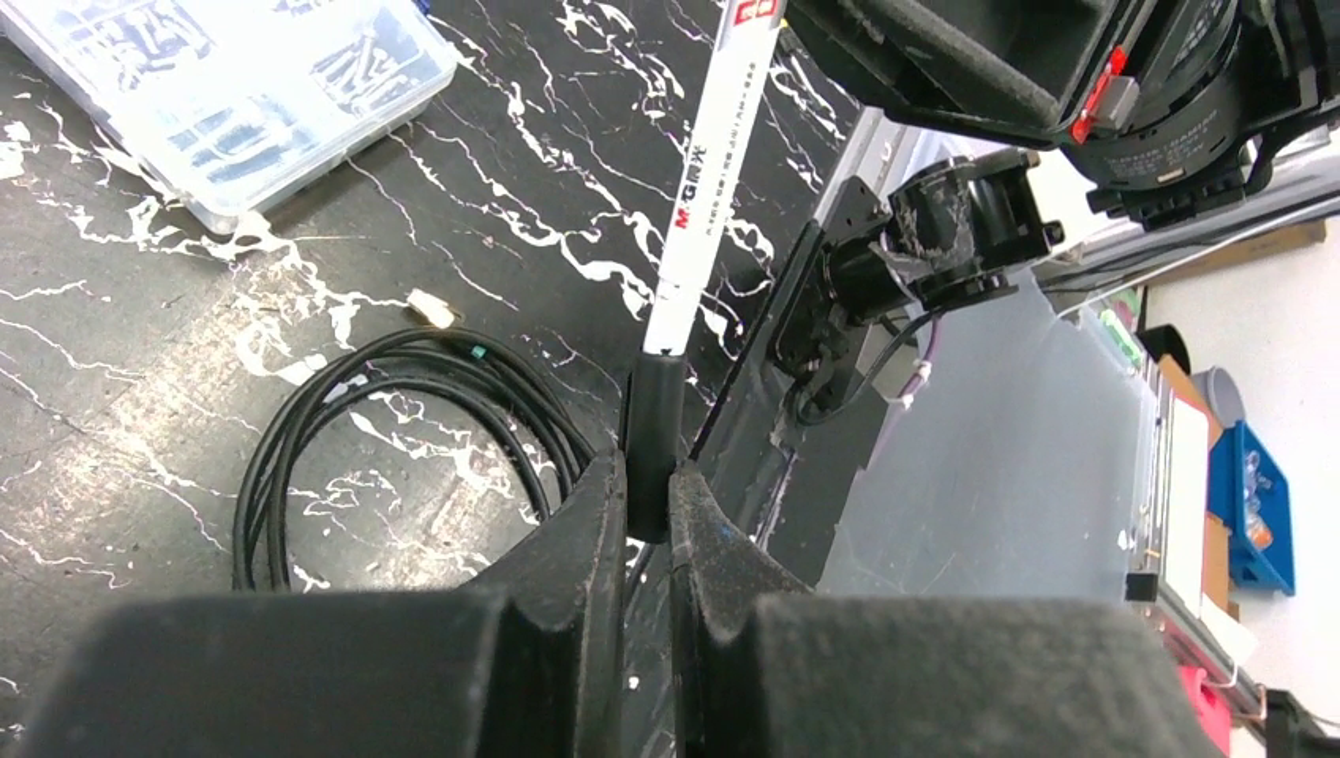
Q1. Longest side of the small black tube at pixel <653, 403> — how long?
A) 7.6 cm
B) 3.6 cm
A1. B) 3.6 cm

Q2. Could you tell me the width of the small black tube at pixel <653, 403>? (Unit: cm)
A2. 1.2 cm.

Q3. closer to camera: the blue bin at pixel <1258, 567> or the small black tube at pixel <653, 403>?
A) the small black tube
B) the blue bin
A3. A) the small black tube

